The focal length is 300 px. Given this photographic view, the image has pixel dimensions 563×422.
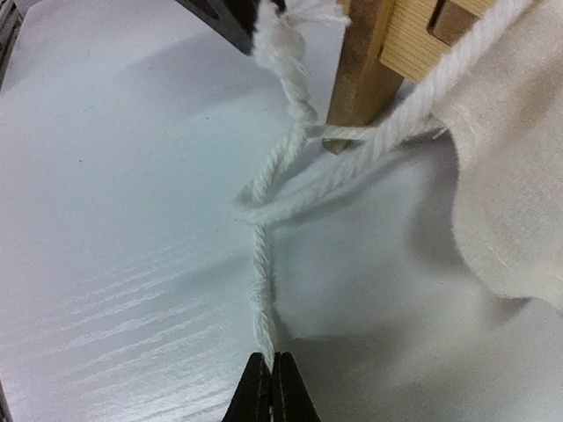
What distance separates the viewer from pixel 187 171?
0.126 metres

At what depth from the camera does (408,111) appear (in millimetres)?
60

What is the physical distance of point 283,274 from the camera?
0.110m

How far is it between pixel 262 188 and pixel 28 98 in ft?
0.597

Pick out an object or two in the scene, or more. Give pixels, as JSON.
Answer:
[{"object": "white cord", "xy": [261, 291]}]

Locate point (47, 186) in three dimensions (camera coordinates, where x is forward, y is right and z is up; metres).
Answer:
(0.123, -0.115, 0.013)

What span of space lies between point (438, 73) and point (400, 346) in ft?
0.304

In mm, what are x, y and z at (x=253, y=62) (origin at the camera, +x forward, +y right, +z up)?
(155, -12, 83)

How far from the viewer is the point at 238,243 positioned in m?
0.114

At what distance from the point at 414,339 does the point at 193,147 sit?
0.405 ft

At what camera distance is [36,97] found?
0.151 meters

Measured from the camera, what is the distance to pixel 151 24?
175 millimetres

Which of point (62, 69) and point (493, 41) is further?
point (62, 69)

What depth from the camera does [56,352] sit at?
0.094m

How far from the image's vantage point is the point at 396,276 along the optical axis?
0.109 metres

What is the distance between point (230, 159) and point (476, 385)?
0.143 m

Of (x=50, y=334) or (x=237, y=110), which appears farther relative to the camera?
(x=237, y=110)

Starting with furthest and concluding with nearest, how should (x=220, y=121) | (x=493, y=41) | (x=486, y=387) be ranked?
(x=220, y=121)
(x=486, y=387)
(x=493, y=41)
